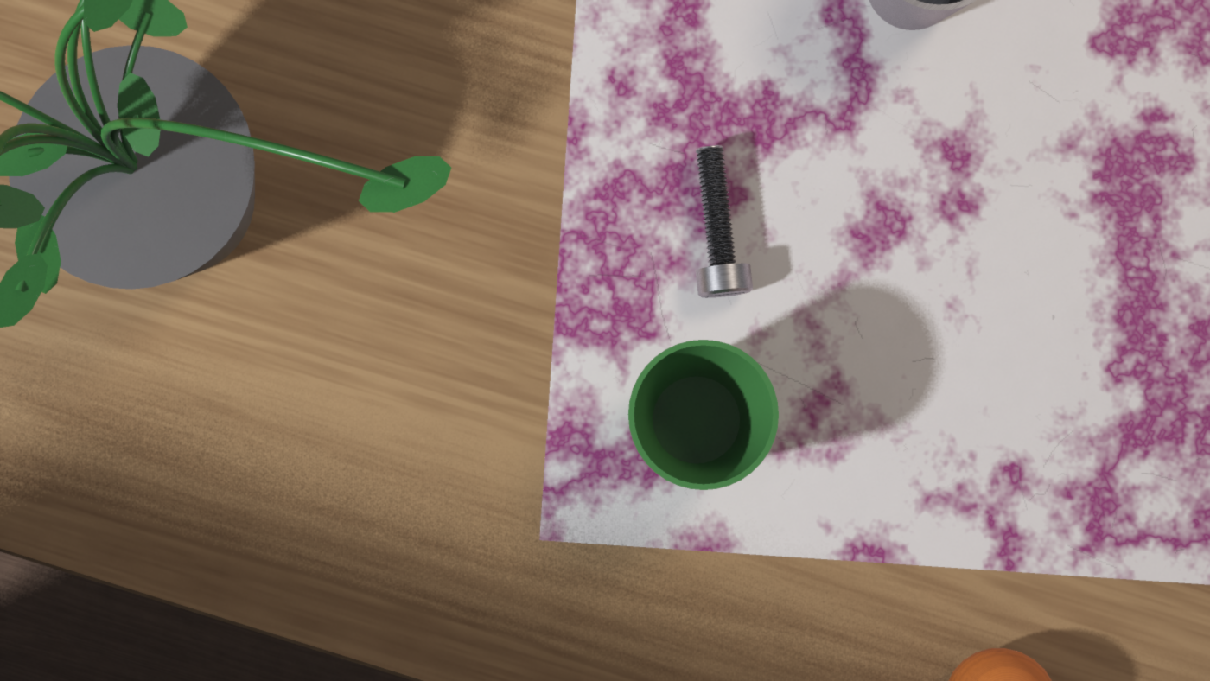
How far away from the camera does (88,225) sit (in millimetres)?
1041

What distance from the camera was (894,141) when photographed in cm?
115.7

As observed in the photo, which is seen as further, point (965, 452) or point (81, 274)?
point (965, 452)

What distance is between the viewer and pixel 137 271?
1.040 m

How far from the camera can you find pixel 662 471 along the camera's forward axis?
105.9 centimetres

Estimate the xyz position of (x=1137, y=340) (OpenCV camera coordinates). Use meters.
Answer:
(0.296, 0.000, 1.149)

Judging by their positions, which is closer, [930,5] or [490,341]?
[930,5]

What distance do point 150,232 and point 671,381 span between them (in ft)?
0.960

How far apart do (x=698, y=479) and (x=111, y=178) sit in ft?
1.105

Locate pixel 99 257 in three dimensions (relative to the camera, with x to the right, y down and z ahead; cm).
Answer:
(-25.4, -4.2, 104.0)

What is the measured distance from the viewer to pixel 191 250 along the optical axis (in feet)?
3.413

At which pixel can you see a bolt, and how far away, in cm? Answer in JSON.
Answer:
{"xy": [718, 232], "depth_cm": 113.3}

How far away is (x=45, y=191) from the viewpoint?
3.420 ft

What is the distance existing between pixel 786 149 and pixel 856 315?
3.96 inches

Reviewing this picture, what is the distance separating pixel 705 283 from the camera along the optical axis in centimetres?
112.6

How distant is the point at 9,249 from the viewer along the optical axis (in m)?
1.153

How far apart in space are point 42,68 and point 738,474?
45.4cm

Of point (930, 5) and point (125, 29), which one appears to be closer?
point (930, 5)
